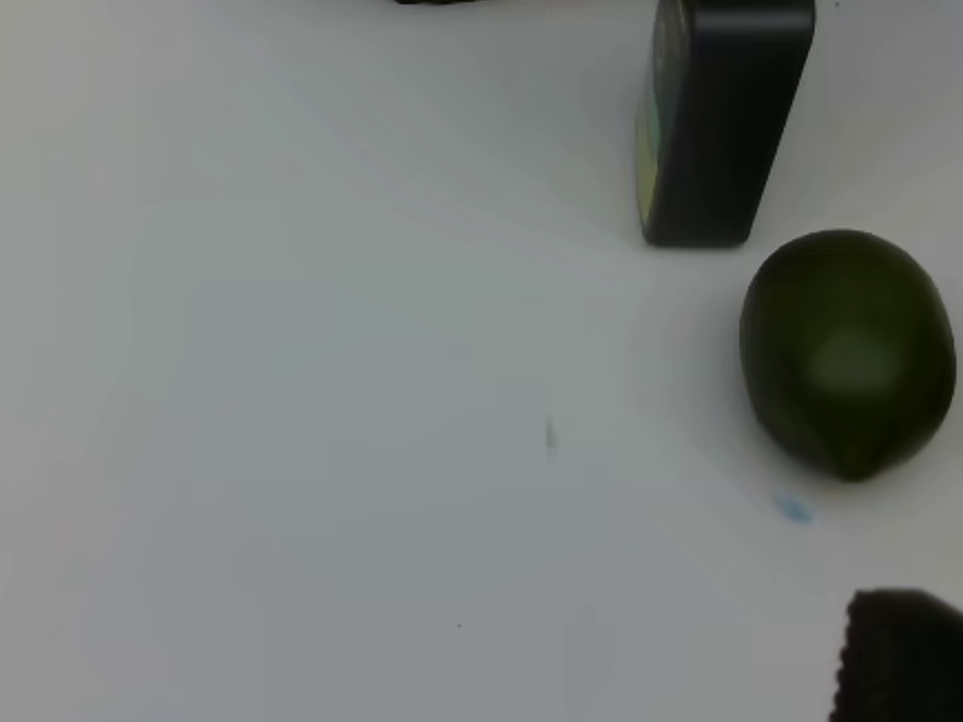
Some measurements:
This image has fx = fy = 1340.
### Quick one: lateral offset from the jaws to the green fruit at (846,351) in cm? Number only. Use signs: + is right.
13.5

### tool tip to the dark green bottle at (729,105), distance please
Answer in cm. Number only.
29.9

### Give the along-axis distance from the fingertip plane to the green fruit at (846,351). Answer in cm. Number only.
23.2

